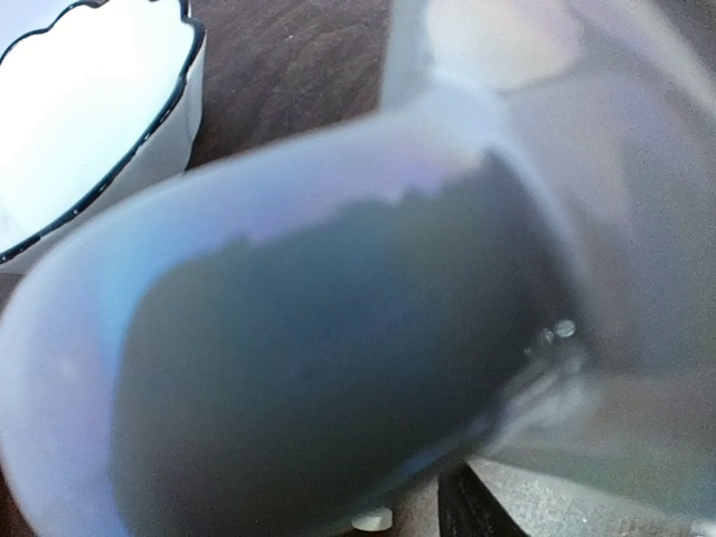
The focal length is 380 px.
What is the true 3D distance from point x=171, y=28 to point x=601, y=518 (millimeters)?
Measured in 3D, the distance from point x=171, y=28 to point x=601, y=518 is 249 mm.
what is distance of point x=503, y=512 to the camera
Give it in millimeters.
Point x=503, y=512 sits 63 mm from the camera.
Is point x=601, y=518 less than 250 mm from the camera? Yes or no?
Yes
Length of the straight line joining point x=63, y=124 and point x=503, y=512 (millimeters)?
Straight-line distance, point x=63, y=124 to point x=503, y=512: 207 mm.
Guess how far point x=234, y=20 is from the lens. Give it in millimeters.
The scene depth at point x=234, y=20 is 167 mm.
